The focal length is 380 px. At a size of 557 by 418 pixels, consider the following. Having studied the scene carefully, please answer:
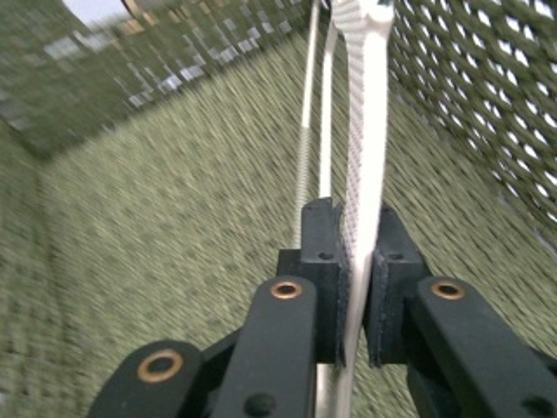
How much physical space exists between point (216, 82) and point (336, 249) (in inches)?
9.87

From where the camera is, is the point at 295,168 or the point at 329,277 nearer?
the point at 329,277

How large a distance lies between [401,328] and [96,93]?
27.6 centimetres

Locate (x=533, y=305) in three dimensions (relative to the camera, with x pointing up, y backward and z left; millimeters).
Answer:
(-48, -178, -127)

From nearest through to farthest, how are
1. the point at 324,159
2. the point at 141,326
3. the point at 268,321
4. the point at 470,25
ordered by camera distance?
the point at 268,321, the point at 470,25, the point at 141,326, the point at 324,159

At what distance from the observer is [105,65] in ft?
0.880

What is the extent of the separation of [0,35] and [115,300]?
0.555 feet

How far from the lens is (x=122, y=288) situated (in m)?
0.233

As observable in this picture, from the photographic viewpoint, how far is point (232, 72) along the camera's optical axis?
303 millimetres

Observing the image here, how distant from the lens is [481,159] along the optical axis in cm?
21.1

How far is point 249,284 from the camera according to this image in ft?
0.711

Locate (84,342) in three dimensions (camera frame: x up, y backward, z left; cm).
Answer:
(-7.6, -22.2, 11.0)

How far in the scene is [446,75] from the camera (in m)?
0.204

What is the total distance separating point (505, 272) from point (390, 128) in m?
0.114

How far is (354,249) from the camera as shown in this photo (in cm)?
8.3

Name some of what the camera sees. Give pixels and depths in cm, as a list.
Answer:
- basket wall (547, 157): 16.6 cm

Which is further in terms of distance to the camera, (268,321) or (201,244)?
(201,244)

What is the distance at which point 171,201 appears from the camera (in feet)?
0.840
